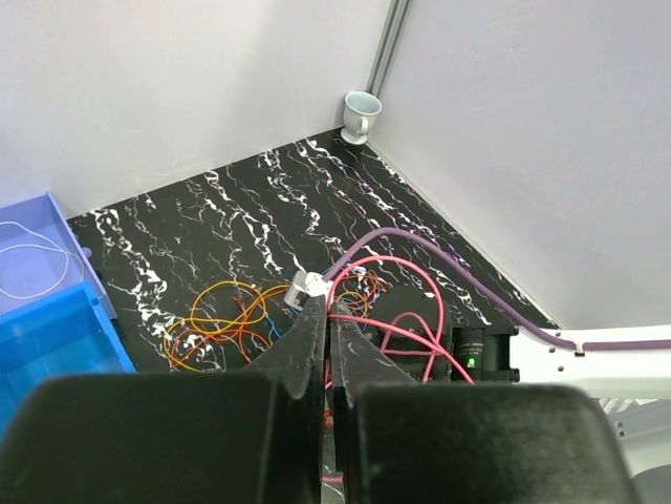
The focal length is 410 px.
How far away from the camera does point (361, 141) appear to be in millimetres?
982

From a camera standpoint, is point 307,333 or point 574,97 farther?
point 574,97

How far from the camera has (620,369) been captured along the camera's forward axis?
334mm

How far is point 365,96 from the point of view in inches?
37.31

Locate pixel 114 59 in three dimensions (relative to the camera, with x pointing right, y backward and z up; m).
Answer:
(-0.310, -0.565, 0.274)

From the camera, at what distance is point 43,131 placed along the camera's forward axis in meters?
0.57

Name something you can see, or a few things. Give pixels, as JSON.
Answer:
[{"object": "pink cable", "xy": [394, 259]}]

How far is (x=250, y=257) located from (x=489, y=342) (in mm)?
464

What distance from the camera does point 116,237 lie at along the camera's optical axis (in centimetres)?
70.6

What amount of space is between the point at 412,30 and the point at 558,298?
620 mm

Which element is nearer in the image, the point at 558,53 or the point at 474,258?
the point at 558,53

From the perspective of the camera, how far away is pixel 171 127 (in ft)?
2.33

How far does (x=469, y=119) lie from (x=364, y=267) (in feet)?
1.20

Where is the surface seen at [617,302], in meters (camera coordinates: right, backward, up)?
(0.512, -0.739, -0.086)

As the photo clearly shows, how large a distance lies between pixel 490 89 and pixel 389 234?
331mm

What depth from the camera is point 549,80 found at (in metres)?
0.67

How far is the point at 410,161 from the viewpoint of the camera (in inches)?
38.15

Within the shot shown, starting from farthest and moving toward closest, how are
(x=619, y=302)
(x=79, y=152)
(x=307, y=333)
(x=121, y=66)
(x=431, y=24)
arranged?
1. (x=431, y=24)
2. (x=619, y=302)
3. (x=79, y=152)
4. (x=121, y=66)
5. (x=307, y=333)
